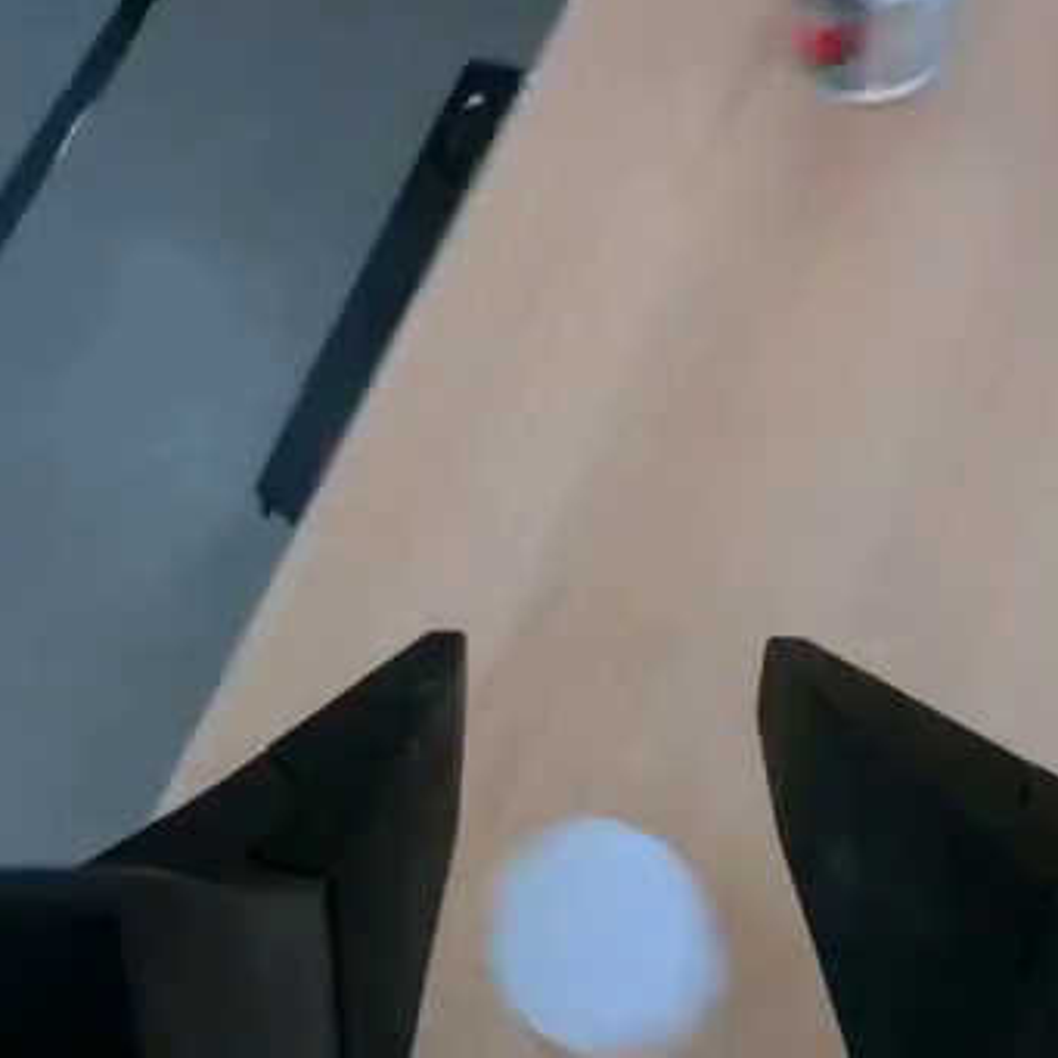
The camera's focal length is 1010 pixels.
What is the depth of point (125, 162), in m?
1.504
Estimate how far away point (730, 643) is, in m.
0.187
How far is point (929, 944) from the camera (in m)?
0.070
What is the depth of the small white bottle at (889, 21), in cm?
21.6
